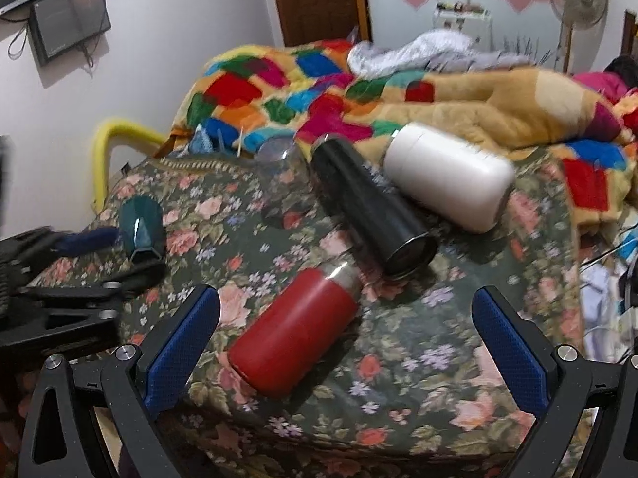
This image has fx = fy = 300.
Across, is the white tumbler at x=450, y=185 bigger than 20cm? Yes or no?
no
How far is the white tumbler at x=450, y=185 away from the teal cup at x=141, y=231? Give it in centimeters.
About 36.7cm, straight-line.
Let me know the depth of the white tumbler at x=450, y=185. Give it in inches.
Around 11.0in.
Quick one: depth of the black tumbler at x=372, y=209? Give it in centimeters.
About 27.7cm from the camera.
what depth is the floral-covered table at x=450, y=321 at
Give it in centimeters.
Estimated at 24.4cm.
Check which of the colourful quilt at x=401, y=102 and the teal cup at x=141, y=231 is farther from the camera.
It's the colourful quilt.
